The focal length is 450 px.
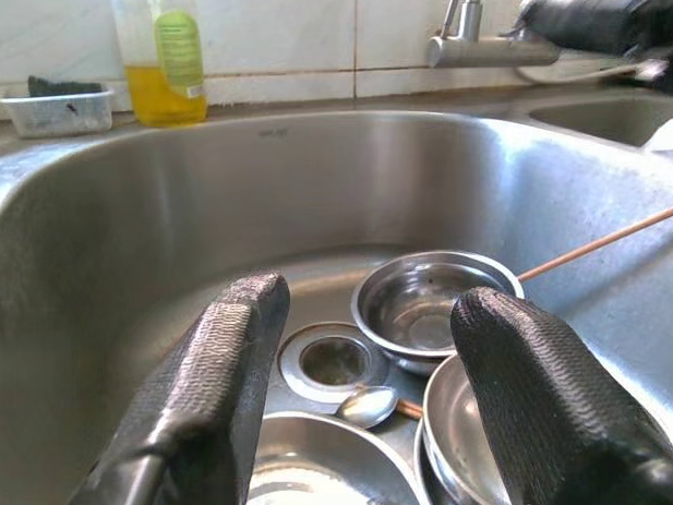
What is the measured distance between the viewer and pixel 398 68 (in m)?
0.56

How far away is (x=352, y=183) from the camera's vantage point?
20.32 inches

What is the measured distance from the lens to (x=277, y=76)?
1.645 ft

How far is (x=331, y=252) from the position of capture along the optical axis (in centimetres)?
54.3

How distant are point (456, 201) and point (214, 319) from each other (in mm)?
458

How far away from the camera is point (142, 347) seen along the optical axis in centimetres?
39.8

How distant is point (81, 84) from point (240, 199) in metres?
0.18

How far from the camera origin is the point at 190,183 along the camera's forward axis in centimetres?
43.8

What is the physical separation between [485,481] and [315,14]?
477 mm

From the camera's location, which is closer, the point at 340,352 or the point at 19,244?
the point at 19,244

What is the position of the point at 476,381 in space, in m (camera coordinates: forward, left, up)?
(0.093, -0.030, -0.027)

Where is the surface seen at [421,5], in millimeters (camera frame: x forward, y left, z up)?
(531, -104, 300)

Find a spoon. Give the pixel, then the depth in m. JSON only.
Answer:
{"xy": [368, 405], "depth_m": 0.367}

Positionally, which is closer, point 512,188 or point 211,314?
point 211,314

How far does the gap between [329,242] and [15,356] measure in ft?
1.20

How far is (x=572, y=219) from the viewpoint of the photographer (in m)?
0.40

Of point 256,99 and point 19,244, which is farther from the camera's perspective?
point 256,99

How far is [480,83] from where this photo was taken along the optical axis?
60.8 cm
